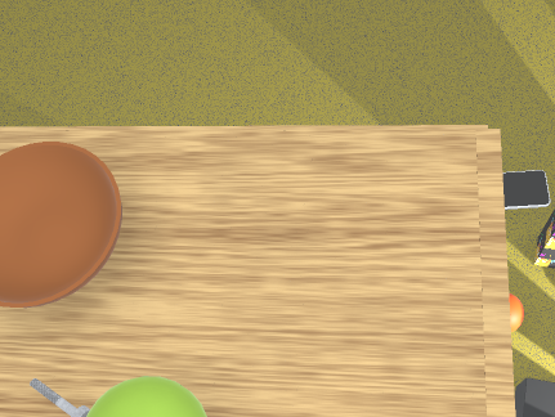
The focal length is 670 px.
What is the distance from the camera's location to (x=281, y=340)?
436mm

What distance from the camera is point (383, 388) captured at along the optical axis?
413 millimetres

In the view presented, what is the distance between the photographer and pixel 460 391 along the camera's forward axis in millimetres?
405

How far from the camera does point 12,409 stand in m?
0.444

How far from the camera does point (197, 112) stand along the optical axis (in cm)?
133.0

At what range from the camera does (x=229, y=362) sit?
435 mm

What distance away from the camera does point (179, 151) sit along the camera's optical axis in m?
0.508

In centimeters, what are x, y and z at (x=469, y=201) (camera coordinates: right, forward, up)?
(13.3, 45.7, 0.5)

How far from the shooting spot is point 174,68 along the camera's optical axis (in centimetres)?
138.1

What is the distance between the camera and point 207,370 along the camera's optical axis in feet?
1.428
